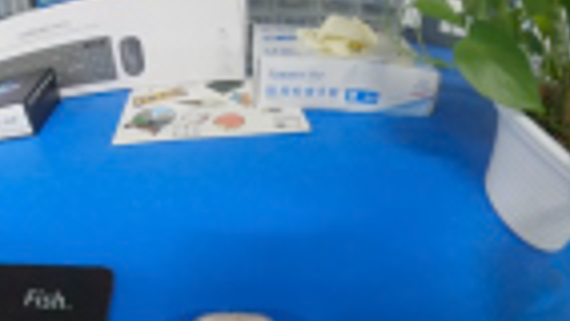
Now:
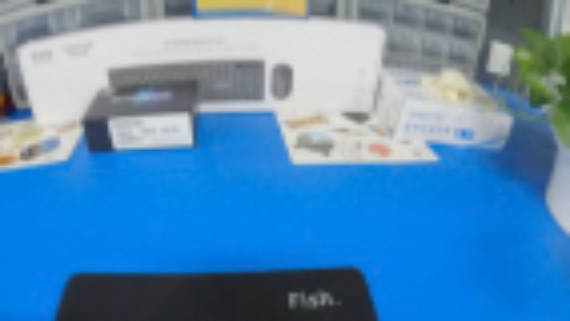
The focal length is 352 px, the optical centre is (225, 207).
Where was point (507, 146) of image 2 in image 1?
[435, 110]
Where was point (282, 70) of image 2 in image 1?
[130, 43]
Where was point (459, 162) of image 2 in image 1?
[350, 132]
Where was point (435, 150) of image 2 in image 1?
[311, 117]
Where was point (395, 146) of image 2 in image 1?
[254, 116]
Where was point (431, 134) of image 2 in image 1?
[310, 98]
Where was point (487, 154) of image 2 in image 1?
[400, 121]
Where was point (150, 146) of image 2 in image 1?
[1, 137]
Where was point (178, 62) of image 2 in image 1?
[33, 51]
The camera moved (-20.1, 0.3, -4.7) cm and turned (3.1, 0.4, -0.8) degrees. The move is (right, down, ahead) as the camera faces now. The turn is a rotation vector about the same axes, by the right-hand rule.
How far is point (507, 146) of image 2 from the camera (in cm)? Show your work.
Same point in image 1: (435, 110)
Lens distortion: too large to triangulate
Depth by eye ~ 45.2 cm
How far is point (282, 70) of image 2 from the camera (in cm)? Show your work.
Same point in image 1: (130, 43)
Lens distortion: too large to triangulate
Depth by eye ~ 46.1 cm
